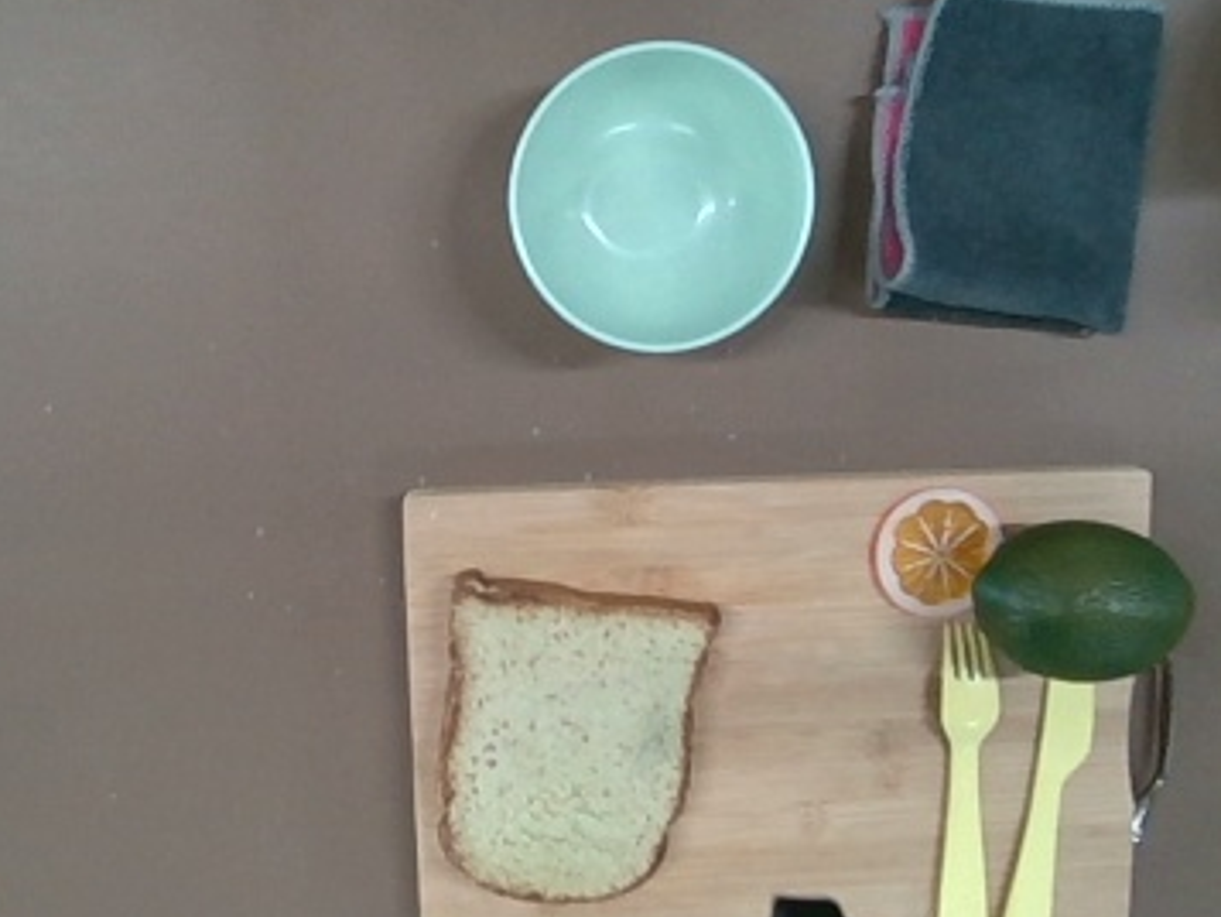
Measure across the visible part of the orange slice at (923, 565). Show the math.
Real size ≈ 5.5 cm
Endpoints: (904, 606), (958, 492)
Size in pixels = sqrt((958 - 904)^2 + (606 - 492)^2) = 126 px
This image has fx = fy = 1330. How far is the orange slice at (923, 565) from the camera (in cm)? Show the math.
Distance = focal length * real size / size in pixels = 1330 * 5.5 / 126 = 58.1 cm
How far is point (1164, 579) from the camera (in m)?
0.527
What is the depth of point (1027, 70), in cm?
54.6
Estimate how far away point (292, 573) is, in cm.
59.4
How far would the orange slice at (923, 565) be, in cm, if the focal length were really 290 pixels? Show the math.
Distance = focal length * real size / size in pixels = 290 * 5.5 / 126 = 12.7 cm
